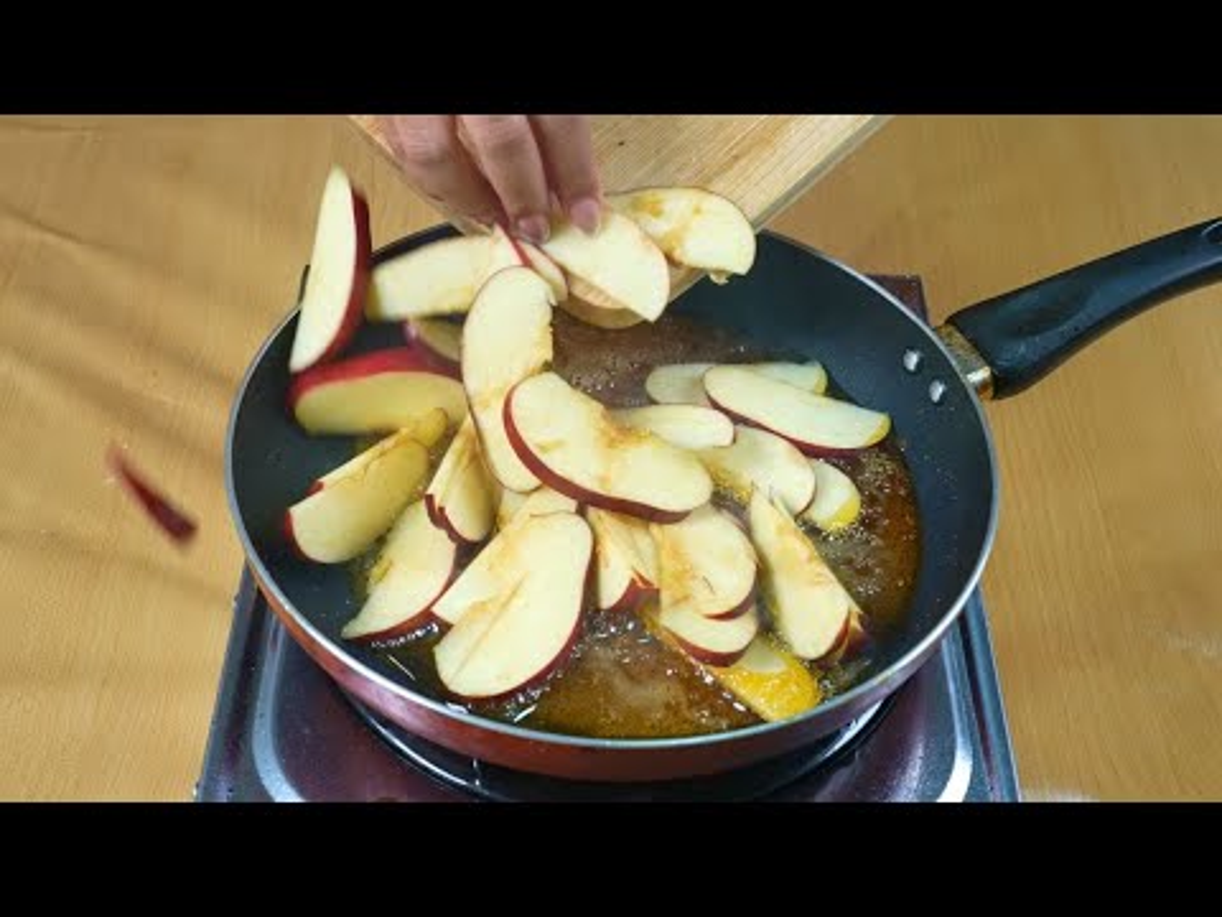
<question>Is the gas stove near column 395, row 765 at less than 150 centimetres from the camera?</question>
<answer>yep</answer>
<question>Is the pan rim at less than 27 centimetres from the camera?</question>
<answer>nope</answer>
<question>Is the spot at column 561, row 706 at less than 200 centimetres from the camera?</question>
<answer>yep</answer>
<question>Is the spot at column 584, row 757 at less than 100 centimetres from the camera?</question>
<answer>yep</answer>
<question>Is the spot at column 281, row 671 at less than 200 centimetres from the camera?</question>
<answer>yep</answer>
<question>Is the spot at column 538, row 233 at less than 200 centimetres from the camera?</question>
<answer>yep</answer>
<question>In three-dimensional space, how far apart are the pan rim near column 630, row 745 and the gas stove near column 395, row 765? Use centimeters. Don't use digits.</question>
<answer>ten centimetres</answer>
